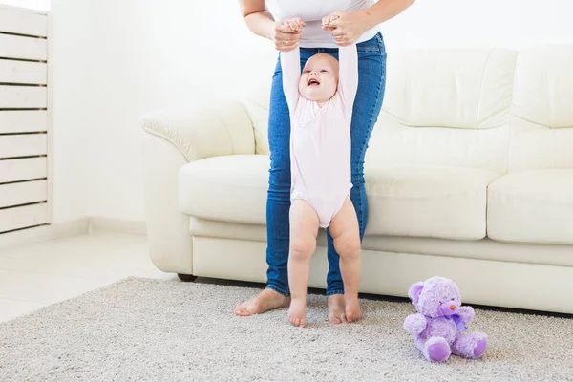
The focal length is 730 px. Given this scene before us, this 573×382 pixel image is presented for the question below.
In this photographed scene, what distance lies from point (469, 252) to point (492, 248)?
0.20ft

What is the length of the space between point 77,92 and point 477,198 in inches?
82.1

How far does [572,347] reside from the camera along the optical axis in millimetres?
1728

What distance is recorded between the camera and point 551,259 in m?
1.94

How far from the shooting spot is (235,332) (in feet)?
5.96

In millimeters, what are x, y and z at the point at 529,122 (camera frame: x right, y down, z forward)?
(822, -231, 2482)

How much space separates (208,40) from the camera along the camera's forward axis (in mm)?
3223

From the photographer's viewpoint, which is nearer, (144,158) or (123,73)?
(144,158)

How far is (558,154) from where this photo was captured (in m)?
2.40

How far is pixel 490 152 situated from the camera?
2.48 meters

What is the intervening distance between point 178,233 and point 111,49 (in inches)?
53.9

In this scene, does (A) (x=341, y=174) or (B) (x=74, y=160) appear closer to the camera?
(A) (x=341, y=174)

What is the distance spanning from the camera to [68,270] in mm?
2627

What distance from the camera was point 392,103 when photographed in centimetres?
263

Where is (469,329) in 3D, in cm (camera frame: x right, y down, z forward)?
(46, 35, 184)

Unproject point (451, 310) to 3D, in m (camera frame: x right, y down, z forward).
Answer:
(0.36, 0.27, 1.62)

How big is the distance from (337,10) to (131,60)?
1.74 meters

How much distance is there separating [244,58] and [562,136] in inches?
54.3

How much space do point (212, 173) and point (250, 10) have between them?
505 mm

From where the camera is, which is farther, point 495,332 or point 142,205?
point 142,205

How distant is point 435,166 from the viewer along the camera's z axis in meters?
2.21

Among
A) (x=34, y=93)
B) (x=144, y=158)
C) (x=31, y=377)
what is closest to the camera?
(x=31, y=377)

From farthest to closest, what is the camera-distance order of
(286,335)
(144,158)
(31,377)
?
(144,158) → (286,335) → (31,377)
